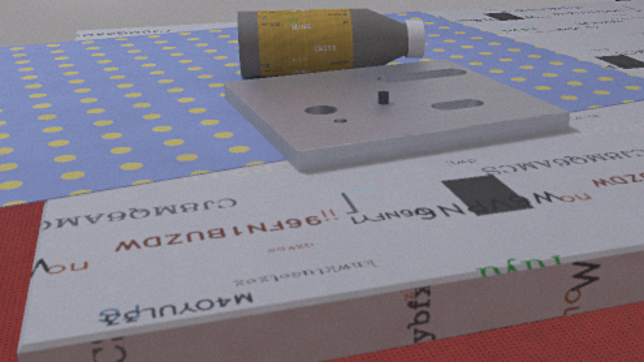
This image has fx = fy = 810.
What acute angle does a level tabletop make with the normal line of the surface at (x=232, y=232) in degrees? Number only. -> 90
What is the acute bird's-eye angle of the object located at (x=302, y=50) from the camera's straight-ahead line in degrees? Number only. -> 87
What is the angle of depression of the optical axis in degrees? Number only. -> 21
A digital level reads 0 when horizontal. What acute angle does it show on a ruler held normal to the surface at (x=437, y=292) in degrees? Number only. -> 0
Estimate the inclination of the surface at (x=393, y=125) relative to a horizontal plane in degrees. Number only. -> 0
